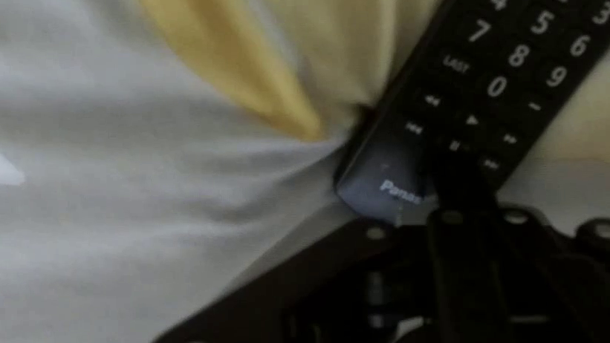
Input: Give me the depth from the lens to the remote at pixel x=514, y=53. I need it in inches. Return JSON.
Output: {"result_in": 5.3}
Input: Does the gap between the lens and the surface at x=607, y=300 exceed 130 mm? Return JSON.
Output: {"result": false}
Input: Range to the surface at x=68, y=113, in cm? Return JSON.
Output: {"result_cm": 14.3}
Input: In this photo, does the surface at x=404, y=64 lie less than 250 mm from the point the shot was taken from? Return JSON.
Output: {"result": true}
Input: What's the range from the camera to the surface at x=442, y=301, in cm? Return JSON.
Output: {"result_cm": 9.1}
